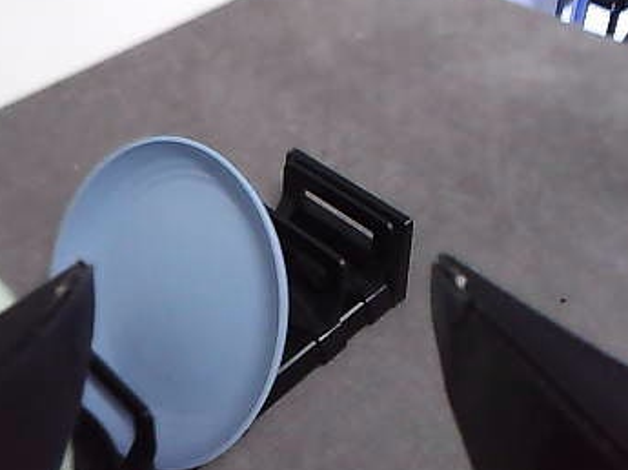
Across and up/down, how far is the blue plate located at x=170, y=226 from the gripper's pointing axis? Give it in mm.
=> 59 to the left, 174 down
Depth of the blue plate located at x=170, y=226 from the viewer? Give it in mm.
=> 521
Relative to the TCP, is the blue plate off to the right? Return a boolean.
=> False
